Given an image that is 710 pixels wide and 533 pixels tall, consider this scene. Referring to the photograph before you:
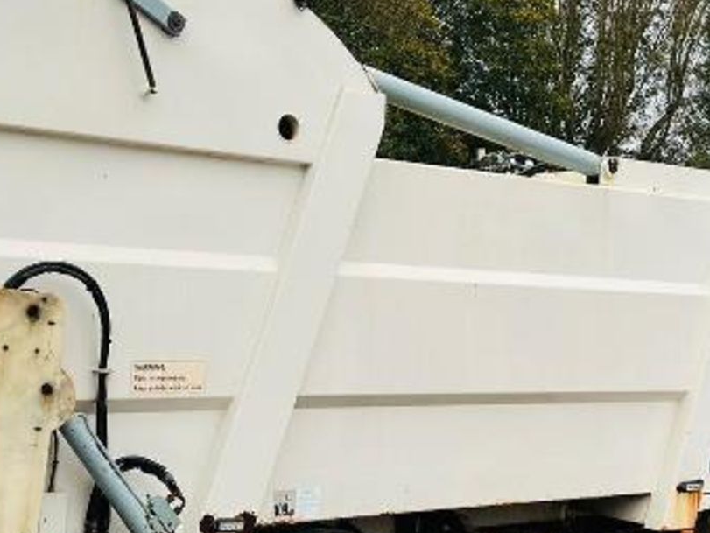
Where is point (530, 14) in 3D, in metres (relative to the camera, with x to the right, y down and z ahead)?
(2.91, -4.19, 21.43)

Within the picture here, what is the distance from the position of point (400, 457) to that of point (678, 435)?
1520 millimetres

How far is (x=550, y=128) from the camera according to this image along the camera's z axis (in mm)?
22302

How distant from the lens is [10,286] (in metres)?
3.64

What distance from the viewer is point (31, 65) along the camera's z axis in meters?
3.78

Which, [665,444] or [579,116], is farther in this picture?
[579,116]

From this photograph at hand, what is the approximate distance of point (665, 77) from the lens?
79.7 feet

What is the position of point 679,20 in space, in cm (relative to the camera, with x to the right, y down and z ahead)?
(608, -461, 2425)

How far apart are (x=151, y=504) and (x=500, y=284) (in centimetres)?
164

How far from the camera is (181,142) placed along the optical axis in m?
4.06

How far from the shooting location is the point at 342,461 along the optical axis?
4.45 meters

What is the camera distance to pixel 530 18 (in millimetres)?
21520

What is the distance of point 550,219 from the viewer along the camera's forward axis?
501cm

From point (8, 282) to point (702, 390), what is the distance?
3151 millimetres

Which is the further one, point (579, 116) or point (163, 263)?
point (579, 116)

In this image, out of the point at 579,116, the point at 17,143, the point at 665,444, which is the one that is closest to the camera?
the point at 17,143

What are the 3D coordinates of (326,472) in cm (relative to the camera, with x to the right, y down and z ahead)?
(-10, 71, 441)

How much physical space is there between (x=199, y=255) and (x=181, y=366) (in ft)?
1.19

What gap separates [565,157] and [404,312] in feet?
3.94

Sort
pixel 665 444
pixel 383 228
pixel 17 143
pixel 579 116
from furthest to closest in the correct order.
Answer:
1. pixel 579 116
2. pixel 665 444
3. pixel 383 228
4. pixel 17 143

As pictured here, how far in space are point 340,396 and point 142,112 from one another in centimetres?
119

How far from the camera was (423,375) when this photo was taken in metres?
4.59
